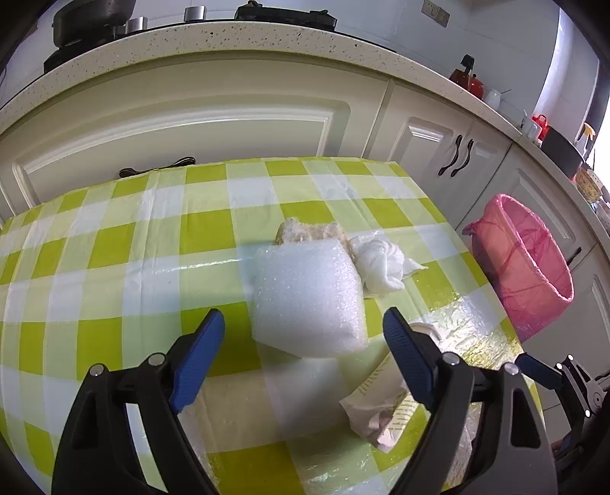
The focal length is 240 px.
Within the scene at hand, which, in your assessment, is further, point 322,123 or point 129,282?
point 322,123

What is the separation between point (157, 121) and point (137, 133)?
3.6 cm

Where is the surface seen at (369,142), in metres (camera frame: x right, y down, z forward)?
(0.123, -0.204, 0.396)

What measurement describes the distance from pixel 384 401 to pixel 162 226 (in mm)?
254

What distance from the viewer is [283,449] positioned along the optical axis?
0.391ft

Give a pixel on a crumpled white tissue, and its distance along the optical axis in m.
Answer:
[381,267], 0.185 m

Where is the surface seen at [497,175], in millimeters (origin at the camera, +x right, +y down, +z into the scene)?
(689, -269, 592)

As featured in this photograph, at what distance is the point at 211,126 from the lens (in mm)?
286

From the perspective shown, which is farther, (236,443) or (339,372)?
(339,372)

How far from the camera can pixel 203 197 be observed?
10.10 inches

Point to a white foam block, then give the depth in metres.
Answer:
[305, 293], 0.128 metres

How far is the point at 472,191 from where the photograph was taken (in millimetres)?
662

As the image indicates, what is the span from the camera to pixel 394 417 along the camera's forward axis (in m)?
0.11

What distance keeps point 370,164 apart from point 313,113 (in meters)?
0.13

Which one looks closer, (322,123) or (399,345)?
(399,345)

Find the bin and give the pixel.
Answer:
(527,267)

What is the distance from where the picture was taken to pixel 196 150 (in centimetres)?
30.6

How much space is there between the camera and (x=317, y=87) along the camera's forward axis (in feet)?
0.93

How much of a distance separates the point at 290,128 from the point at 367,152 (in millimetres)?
167

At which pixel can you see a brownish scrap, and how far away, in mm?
[305, 230], 207 mm

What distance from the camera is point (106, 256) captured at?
181 millimetres
